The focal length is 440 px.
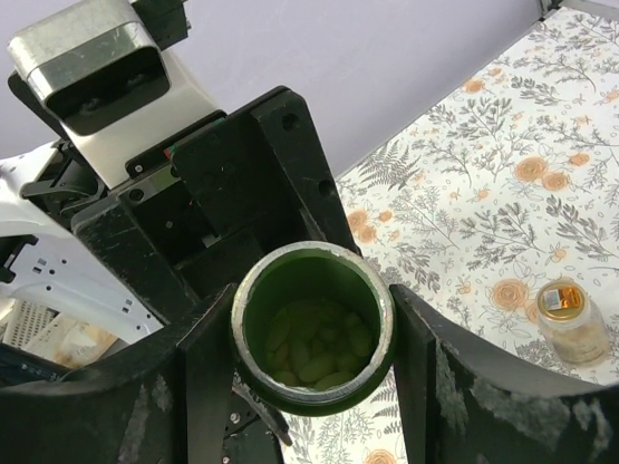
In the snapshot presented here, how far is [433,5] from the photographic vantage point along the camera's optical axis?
0.724 meters

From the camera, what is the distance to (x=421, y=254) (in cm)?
58.9

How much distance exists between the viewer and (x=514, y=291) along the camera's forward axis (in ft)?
1.586

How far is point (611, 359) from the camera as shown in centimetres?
39.2

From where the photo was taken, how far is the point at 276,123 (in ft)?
0.582

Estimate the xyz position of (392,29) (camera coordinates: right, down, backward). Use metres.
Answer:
(0.138, -0.339, -0.731)

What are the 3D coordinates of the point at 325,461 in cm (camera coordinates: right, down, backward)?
(1.8, 26.6, -50.0)

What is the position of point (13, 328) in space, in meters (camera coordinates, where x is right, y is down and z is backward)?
(-0.701, 0.229, -1.032)

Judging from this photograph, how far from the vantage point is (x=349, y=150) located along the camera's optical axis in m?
0.850

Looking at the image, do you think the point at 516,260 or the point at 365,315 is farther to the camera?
the point at 516,260

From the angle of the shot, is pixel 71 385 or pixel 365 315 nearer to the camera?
pixel 71 385

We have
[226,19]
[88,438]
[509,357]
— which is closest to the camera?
[88,438]

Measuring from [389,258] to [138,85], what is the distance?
1.624 ft

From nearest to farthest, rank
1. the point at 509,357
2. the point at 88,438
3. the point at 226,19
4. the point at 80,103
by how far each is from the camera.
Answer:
the point at 88,438 → the point at 509,357 → the point at 80,103 → the point at 226,19

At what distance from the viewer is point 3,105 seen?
625 mm

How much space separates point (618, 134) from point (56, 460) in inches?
24.98

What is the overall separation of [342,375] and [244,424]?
52.3 centimetres

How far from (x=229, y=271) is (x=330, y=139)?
0.656m

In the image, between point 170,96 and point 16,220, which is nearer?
point 170,96

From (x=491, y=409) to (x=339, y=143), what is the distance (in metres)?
0.798

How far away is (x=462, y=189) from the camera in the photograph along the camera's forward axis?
613 mm

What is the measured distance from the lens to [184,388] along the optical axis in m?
0.087

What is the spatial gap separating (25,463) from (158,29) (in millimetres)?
145
